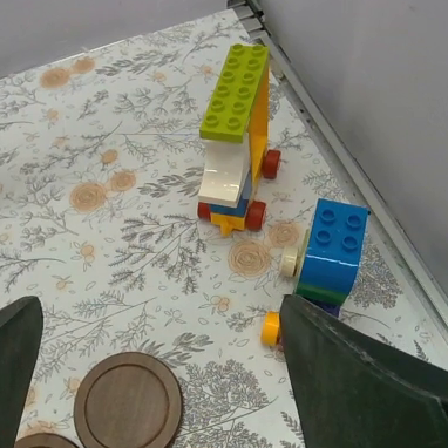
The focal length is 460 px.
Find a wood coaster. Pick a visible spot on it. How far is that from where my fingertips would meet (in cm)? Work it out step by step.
Where the fingertips would meet: at (160, 307), depth ≈ 14.9 cm
Wood coaster: at (129, 400), depth ≈ 37.2 cm
Forward = object depth − fingertip depth = 37.2 − 14.9 = 22.3 cm
Right of the fingertips ≈ -2.7 cm
Down from the fingertips ≈ 10.4 cm
Straight-line distance = √(forward² + right² + down²) = √(22.3² + (-2.7)² + 10.4²) = 24.8 cm
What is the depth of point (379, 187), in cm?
46.9
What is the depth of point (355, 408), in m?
0.092
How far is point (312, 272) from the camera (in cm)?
29.1
